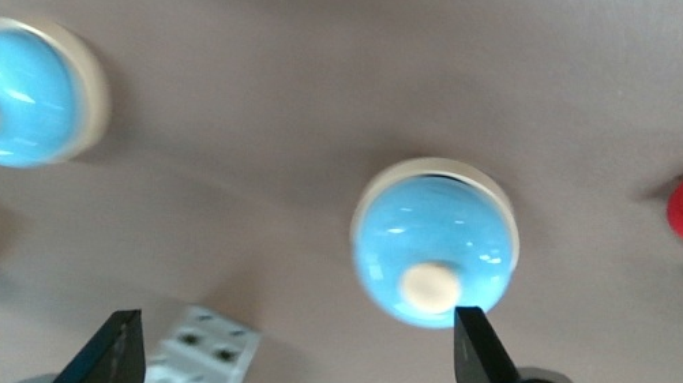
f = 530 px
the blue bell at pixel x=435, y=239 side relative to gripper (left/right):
Right
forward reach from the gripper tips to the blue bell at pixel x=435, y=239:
22 mm
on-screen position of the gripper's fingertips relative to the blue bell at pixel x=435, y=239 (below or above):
Below
